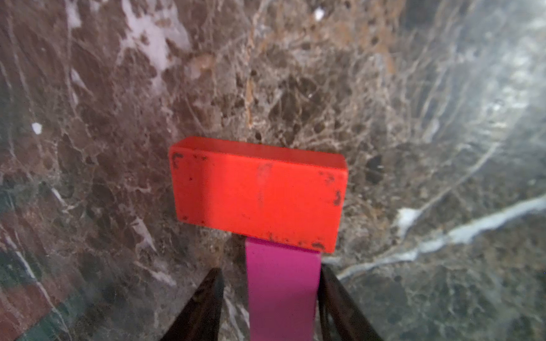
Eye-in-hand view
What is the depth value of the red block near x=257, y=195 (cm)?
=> Somewhere near 7.5 centimetres.
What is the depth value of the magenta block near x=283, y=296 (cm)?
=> Somewhere near 8.7 centimetres.
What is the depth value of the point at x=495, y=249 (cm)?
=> Somewhere near 7.7 centimetres.
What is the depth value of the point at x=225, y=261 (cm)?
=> Somewhere near 10.9 centimetres.
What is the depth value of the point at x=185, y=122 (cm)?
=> Somewhere near 8.5 centimetres.
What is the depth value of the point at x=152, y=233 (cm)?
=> Somewhere near 11.4 centimetres.
